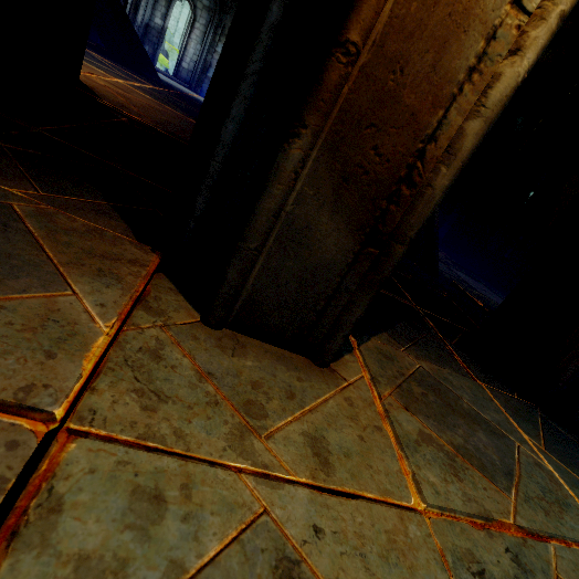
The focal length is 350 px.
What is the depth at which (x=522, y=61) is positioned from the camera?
1113 millimetres

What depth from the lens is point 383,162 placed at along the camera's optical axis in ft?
4.11

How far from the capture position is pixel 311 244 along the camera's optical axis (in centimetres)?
137

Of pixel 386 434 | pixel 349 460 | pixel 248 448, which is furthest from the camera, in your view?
pixel 386 434

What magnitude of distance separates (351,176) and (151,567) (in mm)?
1209

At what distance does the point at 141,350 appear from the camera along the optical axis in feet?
3.82

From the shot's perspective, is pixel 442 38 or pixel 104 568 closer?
pixel 104 568

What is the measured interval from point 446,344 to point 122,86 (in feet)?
20.6

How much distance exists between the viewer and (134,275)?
4.90ft

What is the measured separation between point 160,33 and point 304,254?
59.0 feet

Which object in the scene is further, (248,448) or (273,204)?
(273,204)

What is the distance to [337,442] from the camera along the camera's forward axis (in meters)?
1.22

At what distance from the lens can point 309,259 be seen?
1.39m

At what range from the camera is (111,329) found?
1.17 m

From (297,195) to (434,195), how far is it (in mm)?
498

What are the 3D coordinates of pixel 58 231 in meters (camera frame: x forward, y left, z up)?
(1.51, 0.95, 0.24)

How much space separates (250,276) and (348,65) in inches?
30.6

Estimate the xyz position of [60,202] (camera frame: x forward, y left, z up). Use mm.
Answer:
(1763, 1100, 414)

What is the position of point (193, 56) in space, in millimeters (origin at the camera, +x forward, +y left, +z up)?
(15586, 4019, 9852)

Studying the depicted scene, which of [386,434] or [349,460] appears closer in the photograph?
[349,460]

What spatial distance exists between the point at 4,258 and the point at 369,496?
1.42 meters

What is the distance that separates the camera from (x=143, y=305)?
4.51 feet

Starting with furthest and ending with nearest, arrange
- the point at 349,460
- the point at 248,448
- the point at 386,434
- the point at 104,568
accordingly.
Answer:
the point at 386,434 > the point at 349,460 > the point at 248,448 > the point at 104,568
